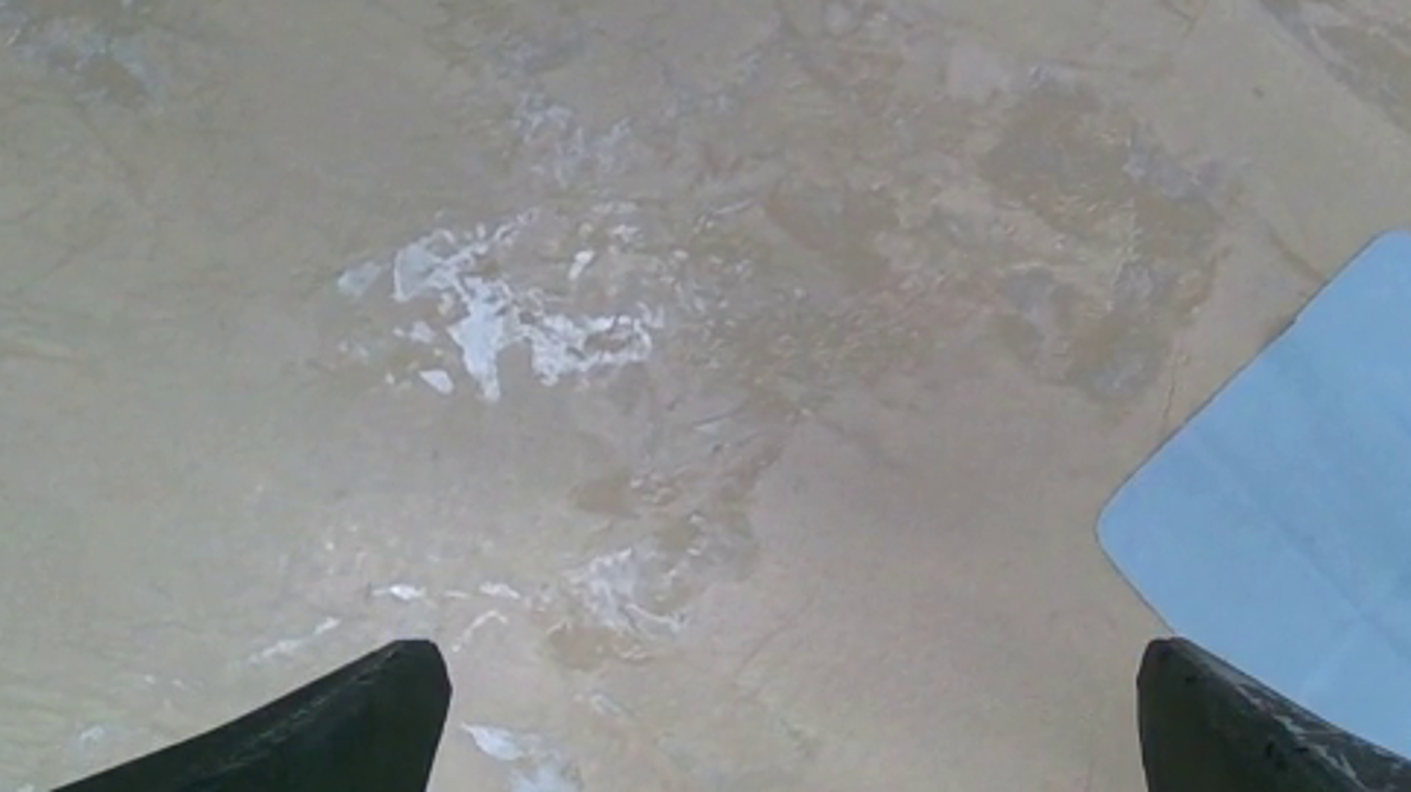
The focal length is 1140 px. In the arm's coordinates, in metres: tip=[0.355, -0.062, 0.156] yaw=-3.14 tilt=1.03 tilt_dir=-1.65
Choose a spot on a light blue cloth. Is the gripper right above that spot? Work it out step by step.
Light blue cloth: pixel (1392, 524)
Spot straight below the gripper: (734, 683)
Gap right in the picture ≈ 0.179 m
Gap up in the picture ≈ 0.043 m
Picture right, in the arm's axes = (cos(yaw), sin(yaw)) = (cos(-3.14), sin(-3.14)) = (-1.000, -0.002)
Picture up, in the arm's axes = (-sin(yaw), cos(yaw)) = (0.002, -1.000)
Move = gap right × picture right + gap up × picture up = 0.179 × (-1.000, -0.002) + 0.043 × (0.002, -1.000) = (-0.179, -0.043) m
New position = tip + move = (0.355, -0.062) + (-0.179, -0.043) = (0.176, -0.105) m
Length of the move = √((-0.179)² + (-0.043)²) = 0.184 m
Lined up (within 0.02 m)? 0.184 ≥ 0.02, so no
